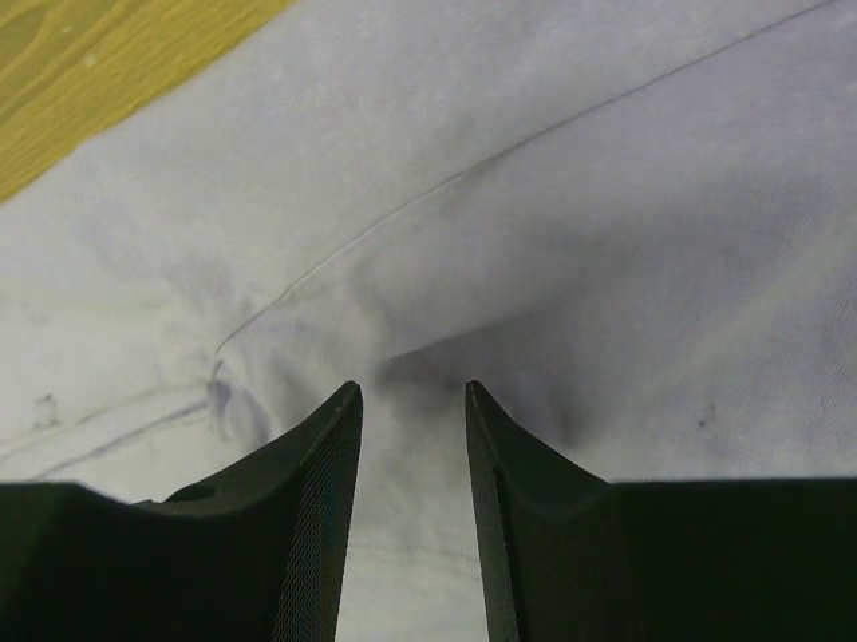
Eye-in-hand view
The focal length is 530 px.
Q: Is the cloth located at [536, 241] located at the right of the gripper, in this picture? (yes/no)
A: Yes.
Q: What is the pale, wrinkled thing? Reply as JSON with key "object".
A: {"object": "cloth"}
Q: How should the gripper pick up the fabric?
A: Pinch a raised fold, then lift gently.
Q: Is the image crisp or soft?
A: Soft and slightly blurry.
